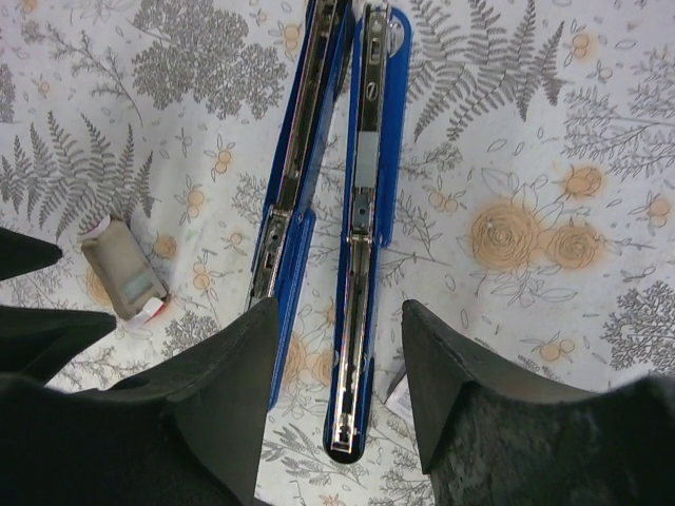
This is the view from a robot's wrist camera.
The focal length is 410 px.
<question>How far away along the pointing direction is the floral table cover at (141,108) from the gripper fingertips in metres? Number only.</question>
<answer>0.198</answer>
<question>how far is the floral table cover off the gripper centerline, left or right in metres? Number only. Count right as positive.</question>
<answer>-0.148</answer>
